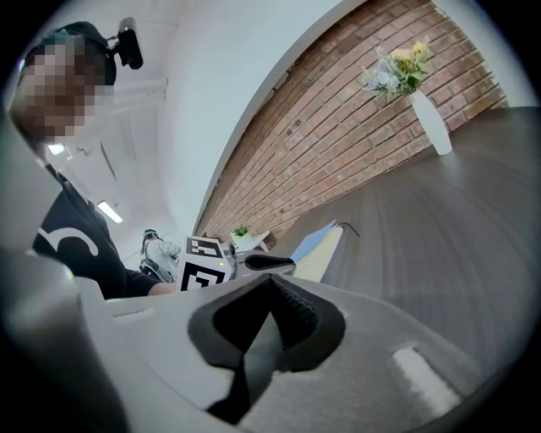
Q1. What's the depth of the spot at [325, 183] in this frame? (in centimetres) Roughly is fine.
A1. Roughly 64 cm

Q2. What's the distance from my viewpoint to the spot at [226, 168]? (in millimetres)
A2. Roughly 1060 mm

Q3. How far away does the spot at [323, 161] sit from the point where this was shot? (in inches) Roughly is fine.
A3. Roughly 24 in

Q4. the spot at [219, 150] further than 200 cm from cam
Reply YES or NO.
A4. NO

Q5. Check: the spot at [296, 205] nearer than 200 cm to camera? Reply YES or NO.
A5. YES

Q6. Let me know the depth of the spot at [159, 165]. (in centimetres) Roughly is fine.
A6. Roughly 210 cm

